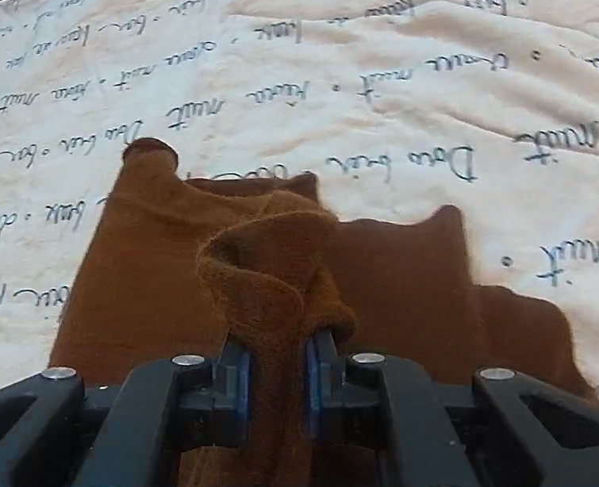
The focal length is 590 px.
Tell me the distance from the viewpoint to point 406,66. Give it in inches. 13.3 inches
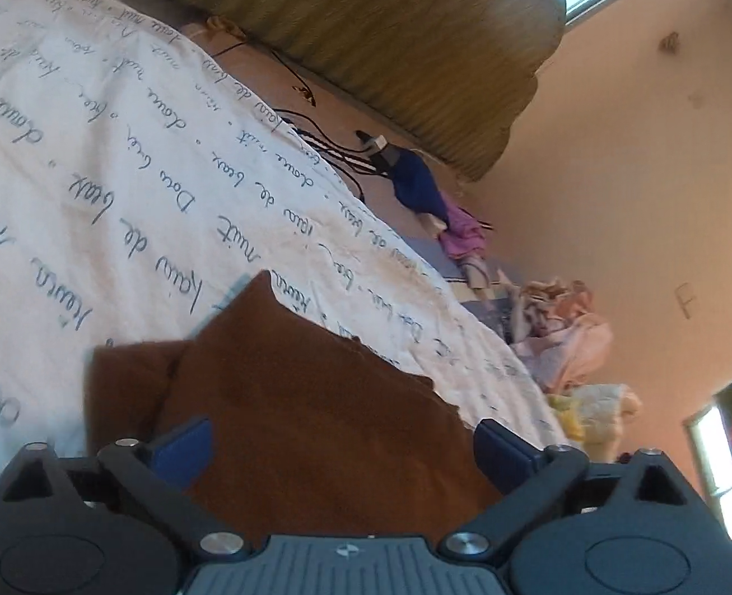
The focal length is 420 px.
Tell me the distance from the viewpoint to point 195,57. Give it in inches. 14.3 inches
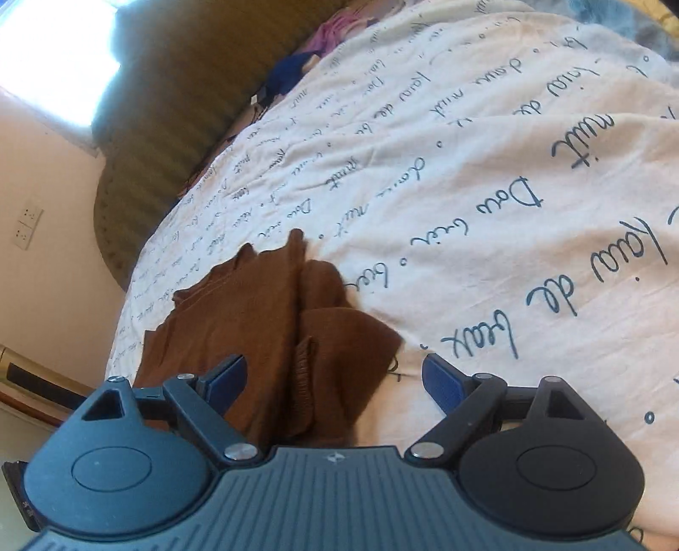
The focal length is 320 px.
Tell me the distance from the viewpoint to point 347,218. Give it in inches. 9.9 inches
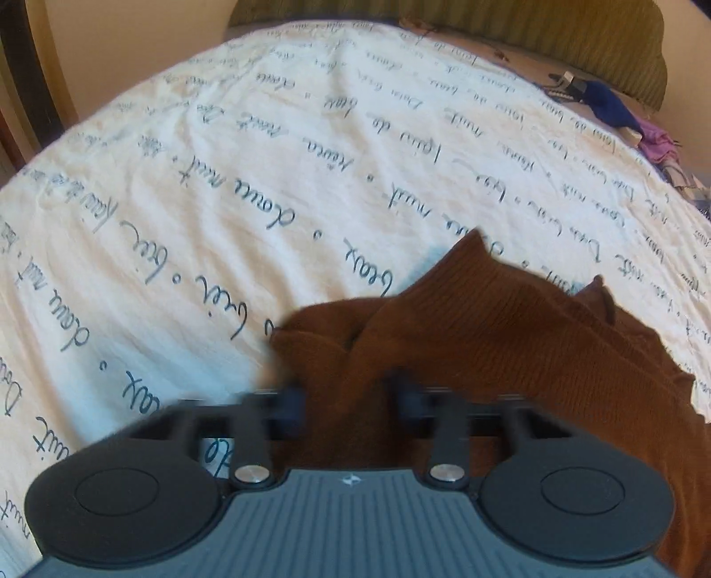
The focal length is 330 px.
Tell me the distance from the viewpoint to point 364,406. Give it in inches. 4.7 inches
